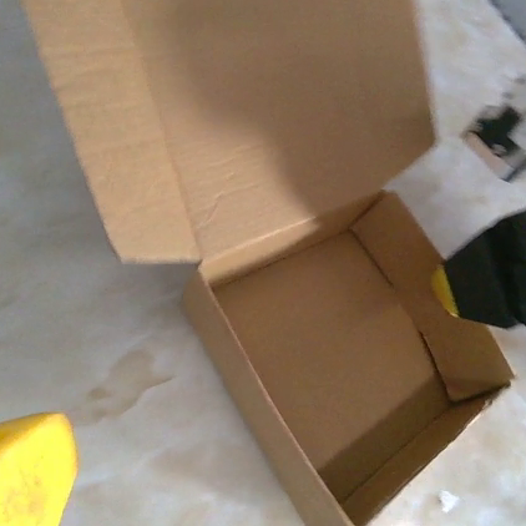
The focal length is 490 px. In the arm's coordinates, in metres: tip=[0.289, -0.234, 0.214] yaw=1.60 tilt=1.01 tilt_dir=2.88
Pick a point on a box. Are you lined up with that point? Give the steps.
Box: pixel (335, 373)
Spot straight below the gripper: (158, 493)
Offset right in the image ≈ 0.099 m
Offset up in the image ≈ 0.073 m
Image right, in the arm's axes = (cos(yaw), sin(yaw)) = (cos(1.60), sin(1.60)) = (-0.029, 1.000)
Image up, in the arm's axes = (-sin(yaw), cos(yaw)) = (-1.000, -0.029)
Move = offset right · image right + offset up · image up = 0.099 · (-0.029, 1.000) + 0.073 · (-1.000, -0.029) = (-0.076, 0.097) m
Goal = tip + move = (0.289, -0.234) + (-0.076, 0.097) = (0.213, -0.137) m
Distance to move = √((-0.076)² + 0.097²) = 0.123 m
Lined up (within 0.02 m)? 0.123 ≥ 0.02, so no
